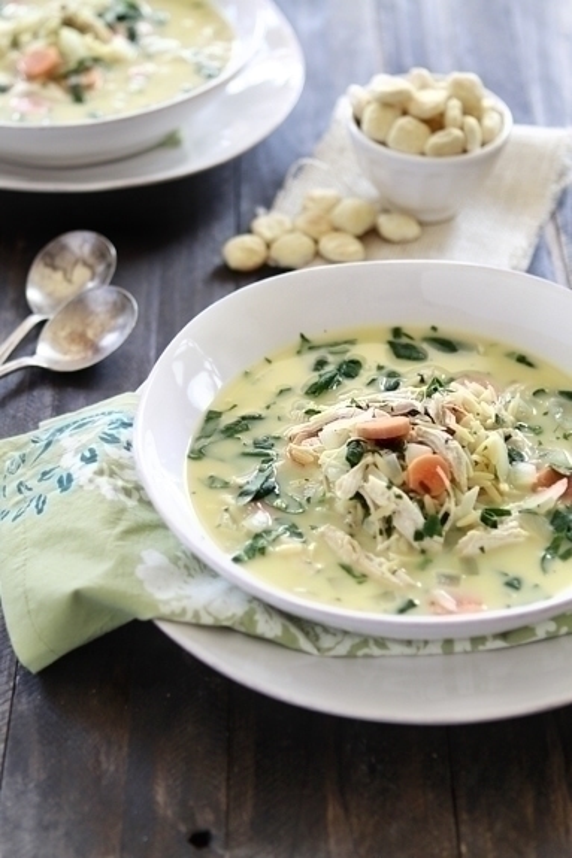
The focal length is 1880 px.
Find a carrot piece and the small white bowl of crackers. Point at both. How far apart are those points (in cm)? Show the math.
Carrot piece: pixel (383, 429), depth ≈ 78.5 cm
Small white bowl of crackers: pixel (426, 139), depth ≈ 99.9 cm
Gap in the image plane ≈ 15.8 cm
Depth gap = 99.9 − 78.5 = 21.4 cm
Total distance = √(gap in the image plane² + depth gap²) = √(15.8² + 21.4²) = 26.6 cm
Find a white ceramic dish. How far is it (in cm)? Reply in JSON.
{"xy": [426, 173], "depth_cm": 100.1}
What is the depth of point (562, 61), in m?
1.187
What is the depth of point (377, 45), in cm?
119.9
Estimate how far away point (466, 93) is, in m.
1.005
